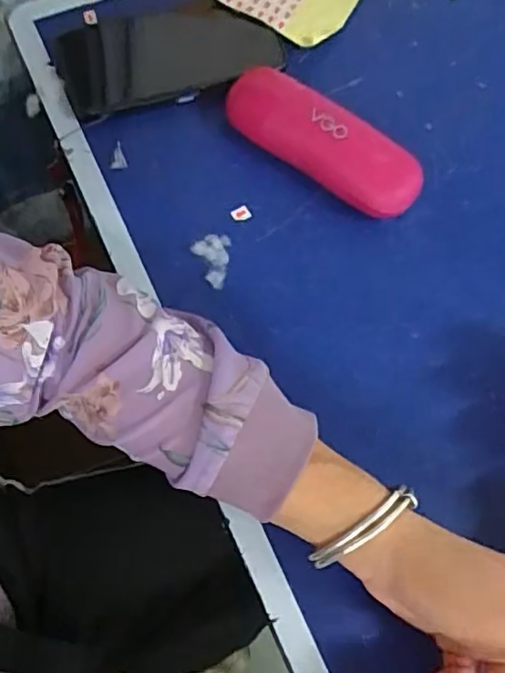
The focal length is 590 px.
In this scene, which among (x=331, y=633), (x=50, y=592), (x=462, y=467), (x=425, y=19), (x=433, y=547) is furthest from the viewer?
(x=425, y=19)

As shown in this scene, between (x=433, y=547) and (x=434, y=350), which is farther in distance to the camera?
(x=434, y=350)

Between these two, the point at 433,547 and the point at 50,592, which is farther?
the point at 50,592

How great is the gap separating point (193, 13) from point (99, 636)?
0.499 m

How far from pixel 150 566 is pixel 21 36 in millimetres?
438

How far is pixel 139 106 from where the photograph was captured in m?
0.464

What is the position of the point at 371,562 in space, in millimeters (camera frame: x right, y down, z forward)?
(61, 118, 302)

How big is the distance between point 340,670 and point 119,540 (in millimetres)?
223

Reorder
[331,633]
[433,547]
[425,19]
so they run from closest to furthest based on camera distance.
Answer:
[433,547], [331,633], [425,19]

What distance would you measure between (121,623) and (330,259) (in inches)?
12.97

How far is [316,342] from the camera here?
414 millimetres

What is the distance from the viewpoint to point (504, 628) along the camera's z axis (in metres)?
0.264

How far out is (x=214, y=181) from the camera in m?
0.451

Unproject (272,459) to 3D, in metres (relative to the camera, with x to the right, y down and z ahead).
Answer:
(0.010, 0.068, 0.315)

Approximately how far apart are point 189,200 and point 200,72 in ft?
0.334

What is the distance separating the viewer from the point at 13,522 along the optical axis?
467 mm

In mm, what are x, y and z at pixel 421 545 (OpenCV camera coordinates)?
(83, 106, 296)

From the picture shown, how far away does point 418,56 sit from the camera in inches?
20.42

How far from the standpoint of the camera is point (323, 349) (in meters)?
0.413

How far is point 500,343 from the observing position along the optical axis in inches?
17.26

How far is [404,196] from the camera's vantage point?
0.450 metres

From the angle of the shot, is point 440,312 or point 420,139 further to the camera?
point 420,139

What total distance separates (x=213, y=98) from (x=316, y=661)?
0.397m
